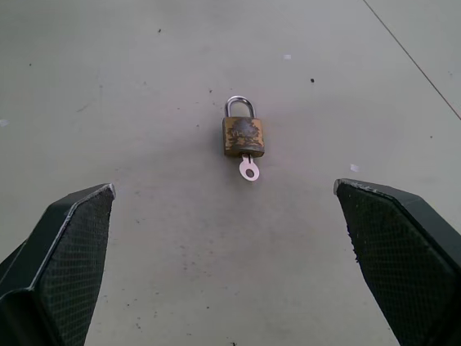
teleop here, will the brass padlock @ <242, 130> fit between the pads at 1 centimeter open? True or false?

False

What is the distance between the camera and the brass padlock @ <242, 130>? Roughly is fine.

20 centimeters

